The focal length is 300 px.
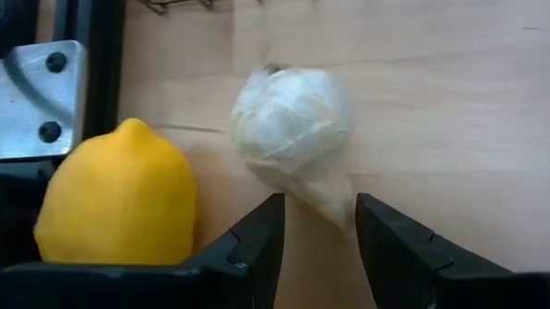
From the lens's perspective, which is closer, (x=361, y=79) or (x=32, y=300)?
(x=32, y=300)

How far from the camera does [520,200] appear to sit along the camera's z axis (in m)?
0.123

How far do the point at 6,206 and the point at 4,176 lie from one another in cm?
2.5

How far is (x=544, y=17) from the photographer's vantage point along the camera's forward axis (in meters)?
0.128

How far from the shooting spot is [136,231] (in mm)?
99

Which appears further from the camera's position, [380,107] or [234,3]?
[234,3]

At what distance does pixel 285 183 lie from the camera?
0.108 meters

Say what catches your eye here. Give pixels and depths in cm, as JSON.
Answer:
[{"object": "lemon", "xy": [120, 196], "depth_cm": 9.9}, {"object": "white bulb", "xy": [291, 137], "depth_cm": 9.7}, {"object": "counter", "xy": [465, 115], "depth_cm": 13.2}]

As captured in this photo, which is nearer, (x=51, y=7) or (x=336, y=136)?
(x=336, y=136)

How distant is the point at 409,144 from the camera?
0.136m

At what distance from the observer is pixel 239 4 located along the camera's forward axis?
6.47 inches

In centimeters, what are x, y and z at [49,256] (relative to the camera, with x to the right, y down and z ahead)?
(-7.3, 3.3, 9.8)

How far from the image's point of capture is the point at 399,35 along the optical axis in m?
0.142

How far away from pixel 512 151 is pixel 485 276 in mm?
113

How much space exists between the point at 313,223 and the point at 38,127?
0.129 meters

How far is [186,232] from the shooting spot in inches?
4.76

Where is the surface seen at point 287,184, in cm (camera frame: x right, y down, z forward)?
(0.5, 1.1, 10.8)

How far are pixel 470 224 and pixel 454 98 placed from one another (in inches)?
2.24
